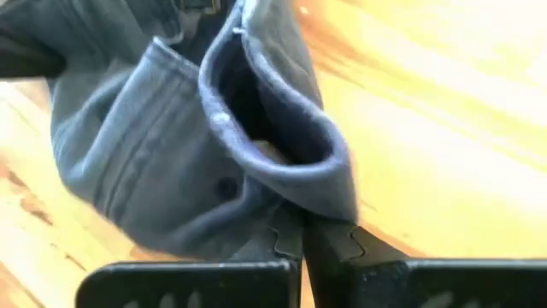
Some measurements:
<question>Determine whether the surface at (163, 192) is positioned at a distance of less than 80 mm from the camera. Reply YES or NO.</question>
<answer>NO</answer>
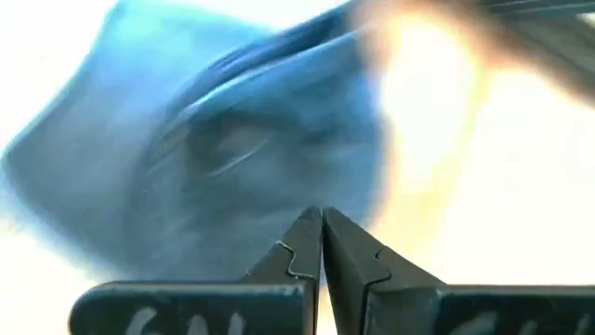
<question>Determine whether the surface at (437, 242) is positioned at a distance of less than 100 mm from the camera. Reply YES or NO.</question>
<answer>NO</answer>
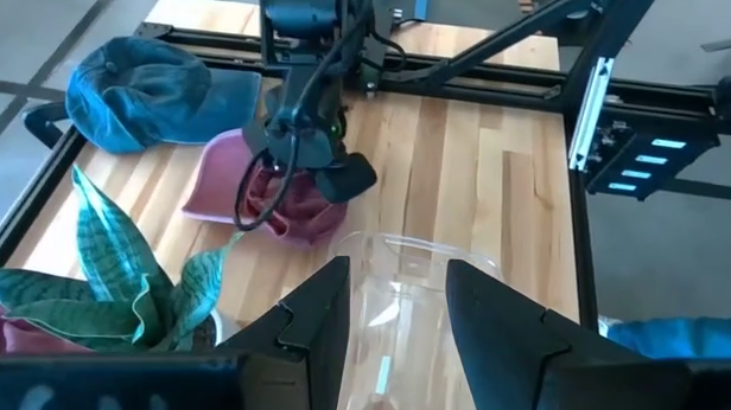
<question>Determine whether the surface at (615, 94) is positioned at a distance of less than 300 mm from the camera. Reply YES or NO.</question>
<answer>NO</answer>
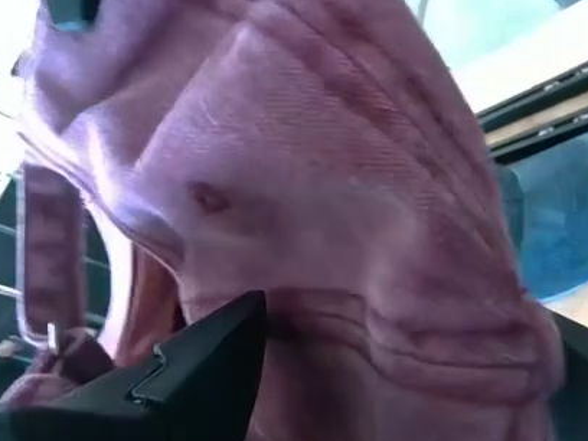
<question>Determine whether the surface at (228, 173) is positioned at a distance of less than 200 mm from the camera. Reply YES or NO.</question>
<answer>YES</answer>
